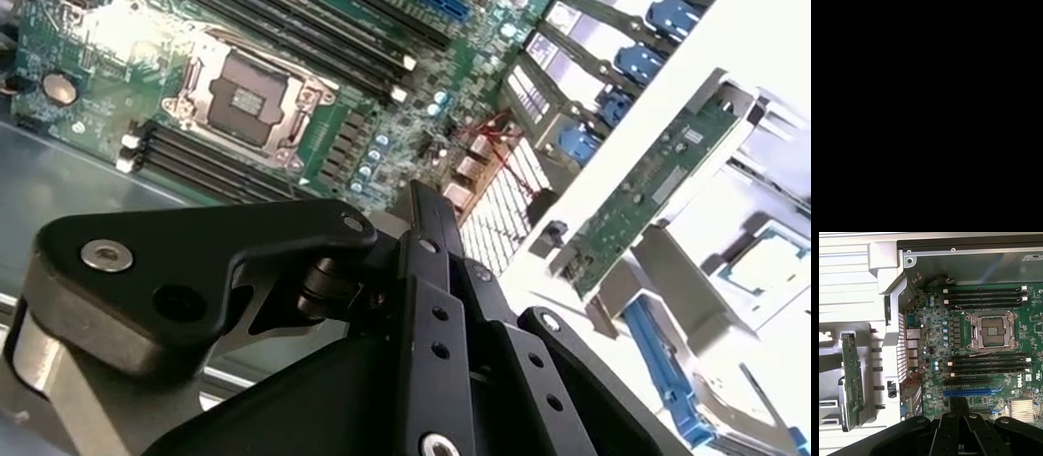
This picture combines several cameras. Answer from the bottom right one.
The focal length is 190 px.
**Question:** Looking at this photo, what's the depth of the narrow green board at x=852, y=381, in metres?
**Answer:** Maybe 0.328 m.

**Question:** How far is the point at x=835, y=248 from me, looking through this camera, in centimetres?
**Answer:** Close to 39.1 cm.

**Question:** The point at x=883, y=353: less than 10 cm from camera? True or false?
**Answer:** False.

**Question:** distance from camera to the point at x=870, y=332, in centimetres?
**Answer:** The depth is 38.5 cm.

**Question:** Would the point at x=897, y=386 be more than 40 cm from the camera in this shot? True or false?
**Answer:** False.

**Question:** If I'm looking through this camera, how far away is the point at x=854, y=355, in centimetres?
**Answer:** 34.3 cm from the camera.

